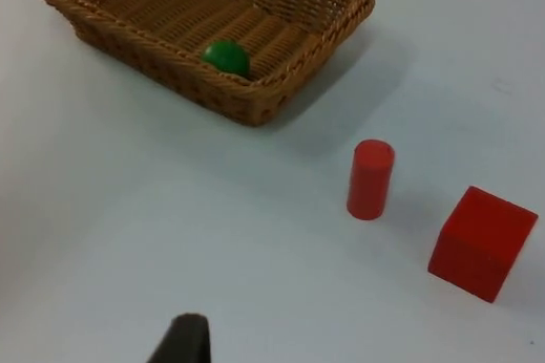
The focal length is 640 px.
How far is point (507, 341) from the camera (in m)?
0.417
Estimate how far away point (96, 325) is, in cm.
43.6
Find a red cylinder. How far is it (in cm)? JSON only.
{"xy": [370, 179], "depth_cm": 45.2}
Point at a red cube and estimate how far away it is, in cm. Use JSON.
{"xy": [482, 242], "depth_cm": 40.5}
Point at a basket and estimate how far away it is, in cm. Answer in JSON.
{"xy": [208, 16], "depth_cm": 65.7}
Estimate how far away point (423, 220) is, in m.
0.484
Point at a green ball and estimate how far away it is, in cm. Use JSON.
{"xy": [226, 58], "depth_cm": 54.0}
